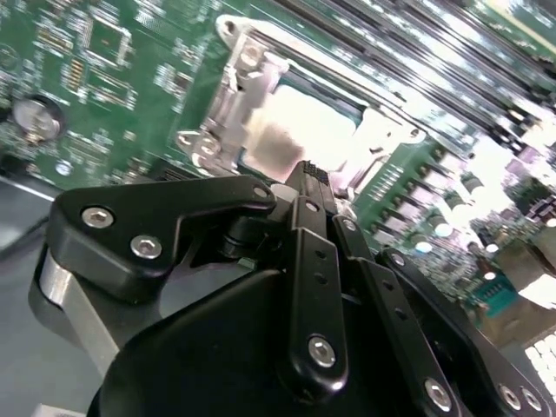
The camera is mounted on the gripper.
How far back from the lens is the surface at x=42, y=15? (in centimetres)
I'd say 14.1 cm.
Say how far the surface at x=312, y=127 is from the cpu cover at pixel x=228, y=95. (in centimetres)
They're about 3.9 cm apart.
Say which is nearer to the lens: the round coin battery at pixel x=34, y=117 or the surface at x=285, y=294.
The surface at x=285, y=294 is the nearer one.
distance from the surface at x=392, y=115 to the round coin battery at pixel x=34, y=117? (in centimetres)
Around 16.7 cm, point to point.
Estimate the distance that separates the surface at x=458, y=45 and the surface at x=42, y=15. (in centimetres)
17.1 cm or so.
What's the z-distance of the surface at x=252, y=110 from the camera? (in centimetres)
15.2 cm or so.
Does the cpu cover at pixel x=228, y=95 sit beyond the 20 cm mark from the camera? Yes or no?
No.
